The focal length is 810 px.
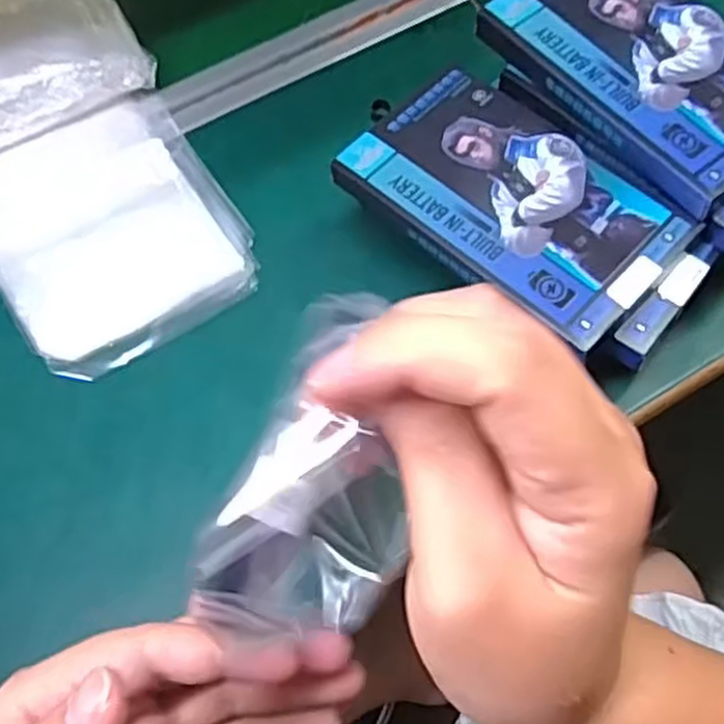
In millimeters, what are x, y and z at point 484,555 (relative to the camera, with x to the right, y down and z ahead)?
(26, 42, 169)

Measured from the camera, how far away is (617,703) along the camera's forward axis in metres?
0.20

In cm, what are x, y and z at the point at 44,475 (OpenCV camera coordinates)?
(-15.9, 5.8, 40.9)

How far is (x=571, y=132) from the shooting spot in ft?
1.39

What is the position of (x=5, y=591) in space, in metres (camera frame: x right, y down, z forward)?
(-0.169, 0.111, 0.386)

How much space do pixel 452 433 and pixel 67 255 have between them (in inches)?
13.94

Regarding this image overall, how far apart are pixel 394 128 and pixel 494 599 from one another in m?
0.32

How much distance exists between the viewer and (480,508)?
0.17 meters

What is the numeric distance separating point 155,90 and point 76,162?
7.0 cm

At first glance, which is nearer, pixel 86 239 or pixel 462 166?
pixel 462 166

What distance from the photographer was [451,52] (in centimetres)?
53.3

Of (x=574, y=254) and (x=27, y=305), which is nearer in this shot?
(x=574, y=254)

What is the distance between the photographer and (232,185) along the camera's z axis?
1.596 feet

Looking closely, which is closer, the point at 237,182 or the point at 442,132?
the point at 442,132

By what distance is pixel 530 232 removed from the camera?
394mm

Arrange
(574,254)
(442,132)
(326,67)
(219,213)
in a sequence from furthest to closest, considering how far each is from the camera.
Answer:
(326,67) → (219,213) → (442,132) → (574,254)

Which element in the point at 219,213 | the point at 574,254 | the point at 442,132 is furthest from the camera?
the point at 219,213

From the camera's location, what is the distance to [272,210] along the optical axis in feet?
1.56

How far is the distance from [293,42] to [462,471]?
0.45 meters

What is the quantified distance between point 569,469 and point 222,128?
16.23 inches

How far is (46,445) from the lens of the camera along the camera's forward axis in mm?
416

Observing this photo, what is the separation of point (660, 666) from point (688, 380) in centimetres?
22.6

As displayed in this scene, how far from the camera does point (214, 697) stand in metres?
0.26
